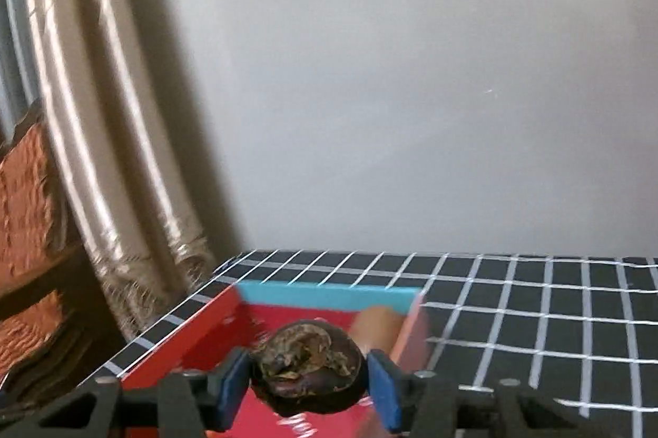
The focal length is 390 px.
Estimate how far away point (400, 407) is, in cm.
9.1
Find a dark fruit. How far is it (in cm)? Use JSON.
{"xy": [310, 366], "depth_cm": 12.1}
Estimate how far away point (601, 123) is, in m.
0.291
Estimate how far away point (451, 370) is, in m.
0.264
